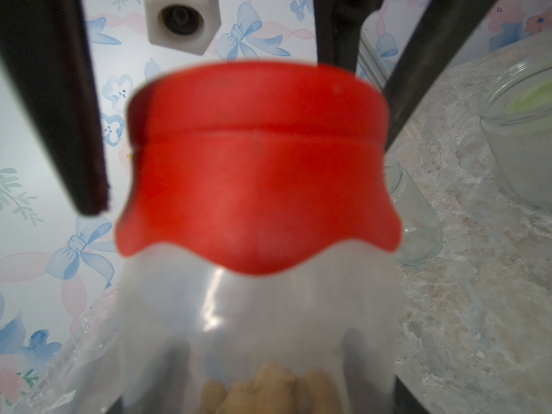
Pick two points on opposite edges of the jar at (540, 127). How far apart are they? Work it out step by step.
Real size ≈ 13.9 cm
Edges: (540, 56), (540, 207)
Apparent size = 207 - 56 = 151 px
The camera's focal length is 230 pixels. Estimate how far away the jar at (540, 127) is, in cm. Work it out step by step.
Depth = focal length * real size / apparent size = 230 * 13.9 / 151 = 21.2 cm
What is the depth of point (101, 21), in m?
0.46
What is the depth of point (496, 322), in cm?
22.5
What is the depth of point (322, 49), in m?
0.09
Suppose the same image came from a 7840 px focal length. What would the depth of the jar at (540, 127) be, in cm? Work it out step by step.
Depth = focal length * real size / apparent size = 7840 * 13.9 / 151 = 721.7 cm
